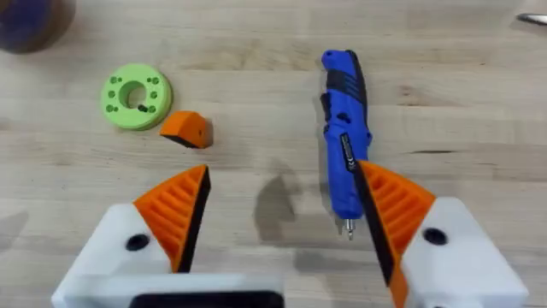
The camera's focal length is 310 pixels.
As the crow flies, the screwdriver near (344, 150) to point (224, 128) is 0.16m.
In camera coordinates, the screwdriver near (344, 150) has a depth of 0.35m.
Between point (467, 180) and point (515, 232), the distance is 0.08m.
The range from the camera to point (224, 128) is 0.41m.
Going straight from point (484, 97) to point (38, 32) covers 0.59m.
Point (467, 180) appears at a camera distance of 0.38m.
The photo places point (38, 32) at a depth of 0.42m.
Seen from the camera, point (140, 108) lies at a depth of 0.39m.
